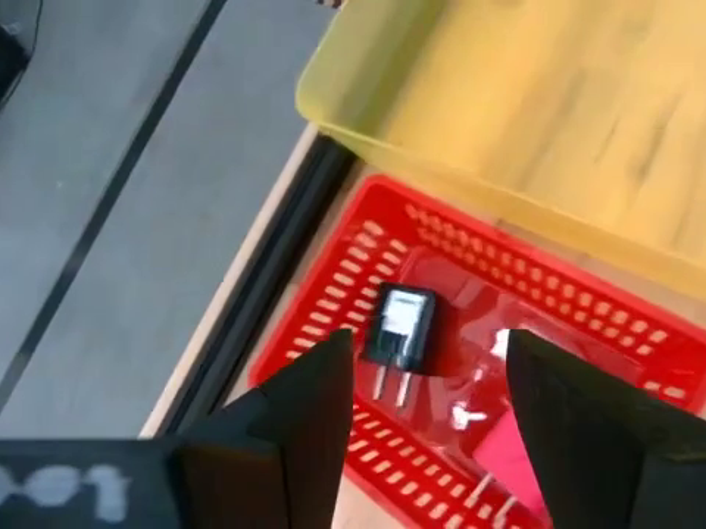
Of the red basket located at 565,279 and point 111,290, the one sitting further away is point 111,290.
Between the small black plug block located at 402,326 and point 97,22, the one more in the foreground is the small black plug block located at 402,326.
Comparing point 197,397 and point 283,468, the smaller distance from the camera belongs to point 283,468.
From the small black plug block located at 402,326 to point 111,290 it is 162 centimetres.
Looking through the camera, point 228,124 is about 156 centimetres away.
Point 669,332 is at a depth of 15 centimetres.
